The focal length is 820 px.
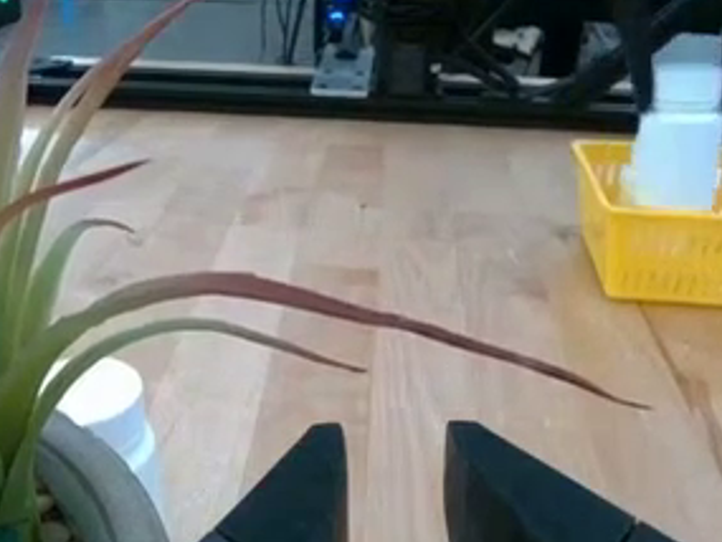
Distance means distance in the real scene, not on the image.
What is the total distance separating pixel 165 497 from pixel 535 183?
401 mm

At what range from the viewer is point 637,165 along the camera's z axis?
0.466 metres

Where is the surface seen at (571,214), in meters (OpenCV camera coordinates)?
(0.139, -0.037, 0.558)

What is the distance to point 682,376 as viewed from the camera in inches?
15.06

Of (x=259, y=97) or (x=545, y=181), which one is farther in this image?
(x=259, y=97)

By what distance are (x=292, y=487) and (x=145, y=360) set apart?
0.292 metres

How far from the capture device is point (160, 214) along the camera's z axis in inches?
20.53

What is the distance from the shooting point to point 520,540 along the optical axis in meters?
0.075

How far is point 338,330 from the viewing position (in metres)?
0.397

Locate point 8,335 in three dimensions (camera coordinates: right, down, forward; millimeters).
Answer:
(-48, 9, 109)

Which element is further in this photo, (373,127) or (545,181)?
(373,127)

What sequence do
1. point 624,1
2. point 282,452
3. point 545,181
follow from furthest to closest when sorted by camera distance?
point 545,181, point 624,1, point 282,452

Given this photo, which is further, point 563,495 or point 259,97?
point 259,97

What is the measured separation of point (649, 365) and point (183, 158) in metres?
0.372

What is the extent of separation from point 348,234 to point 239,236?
6.7 centimetres

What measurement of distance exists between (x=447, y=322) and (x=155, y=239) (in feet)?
0.600

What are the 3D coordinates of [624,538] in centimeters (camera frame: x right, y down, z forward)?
(2.3, 2.3, 7.1)

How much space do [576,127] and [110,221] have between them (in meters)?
0.430

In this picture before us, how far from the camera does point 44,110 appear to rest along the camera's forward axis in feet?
2.389

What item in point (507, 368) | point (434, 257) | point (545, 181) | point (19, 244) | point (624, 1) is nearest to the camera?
point (19, 244)

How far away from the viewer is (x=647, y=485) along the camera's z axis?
312 millimetres

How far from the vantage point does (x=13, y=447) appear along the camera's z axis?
112 millimetres

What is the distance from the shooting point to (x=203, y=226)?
0.504 m
